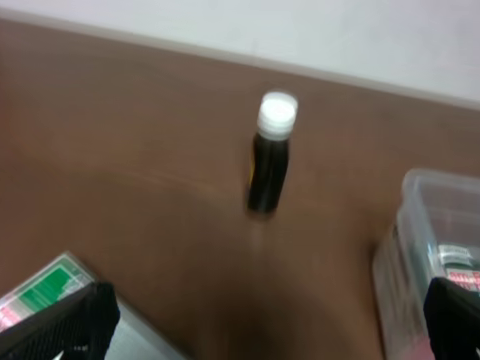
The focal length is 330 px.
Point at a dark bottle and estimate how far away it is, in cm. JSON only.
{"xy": [277, 111], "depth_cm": 25.5}
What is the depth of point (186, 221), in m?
0.30
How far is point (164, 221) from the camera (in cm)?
30.0
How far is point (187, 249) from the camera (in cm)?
28.1
